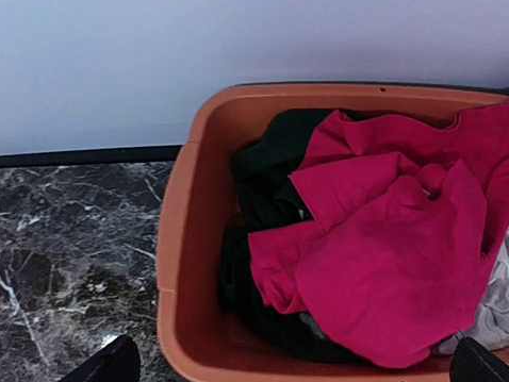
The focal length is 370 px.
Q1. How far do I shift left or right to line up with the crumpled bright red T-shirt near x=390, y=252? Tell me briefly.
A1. Roughly 66 millimetres to the right.

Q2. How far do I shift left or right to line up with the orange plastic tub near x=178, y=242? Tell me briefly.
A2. Roughly 97 millimetres to the left.

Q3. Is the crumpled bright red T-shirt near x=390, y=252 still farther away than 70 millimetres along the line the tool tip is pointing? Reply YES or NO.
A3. YES

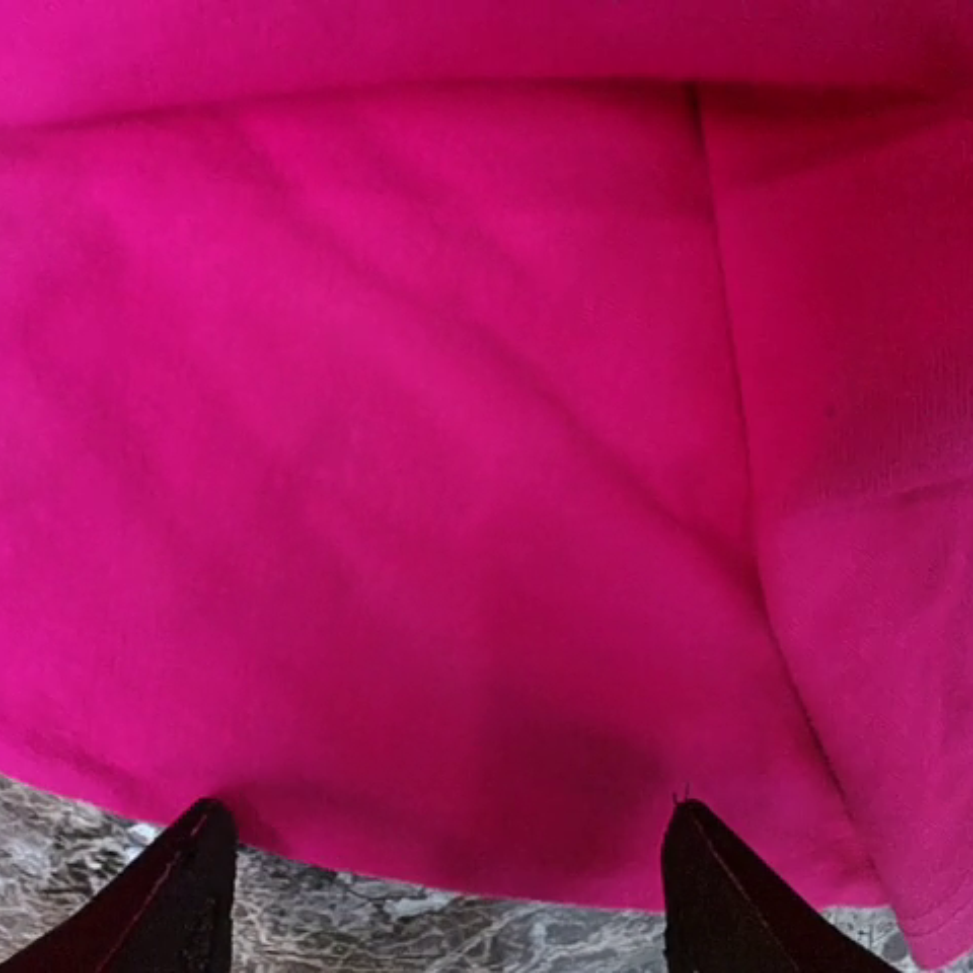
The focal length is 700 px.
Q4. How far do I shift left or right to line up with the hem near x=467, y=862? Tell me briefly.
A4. Roughly 3 millimetres to the right.

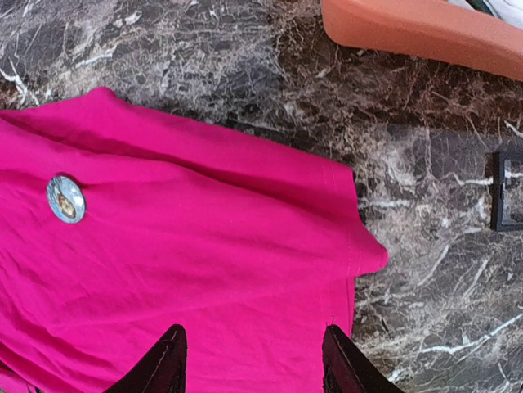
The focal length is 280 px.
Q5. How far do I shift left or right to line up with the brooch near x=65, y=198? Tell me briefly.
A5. Roughly 163 millimetres to the left.

